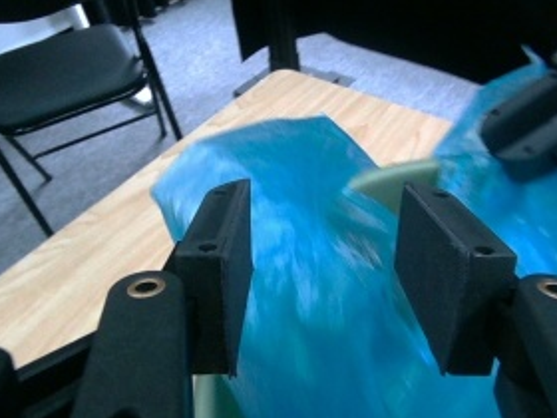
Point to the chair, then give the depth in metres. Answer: x=56, y=74, 1.07 m
